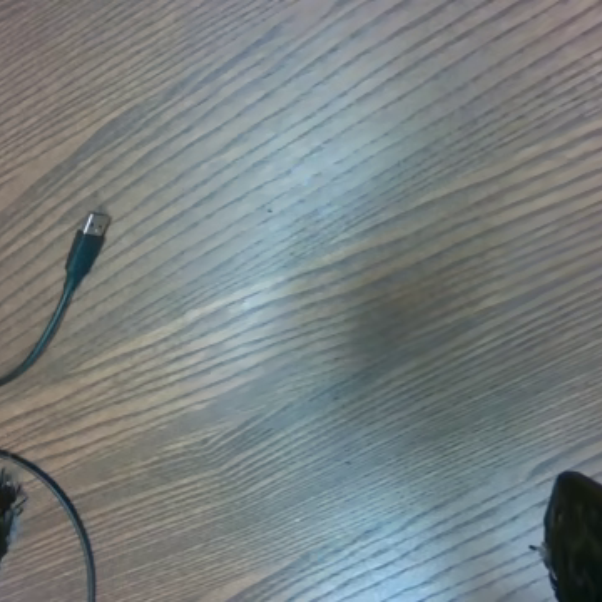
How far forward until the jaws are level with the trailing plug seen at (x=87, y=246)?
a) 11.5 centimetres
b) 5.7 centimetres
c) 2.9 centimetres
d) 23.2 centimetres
d)
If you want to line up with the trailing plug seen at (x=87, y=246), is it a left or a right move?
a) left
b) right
a)
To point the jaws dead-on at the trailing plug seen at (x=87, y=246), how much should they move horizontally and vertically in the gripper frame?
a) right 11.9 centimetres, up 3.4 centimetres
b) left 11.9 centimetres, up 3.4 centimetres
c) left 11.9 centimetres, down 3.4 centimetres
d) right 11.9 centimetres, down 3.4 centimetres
c)
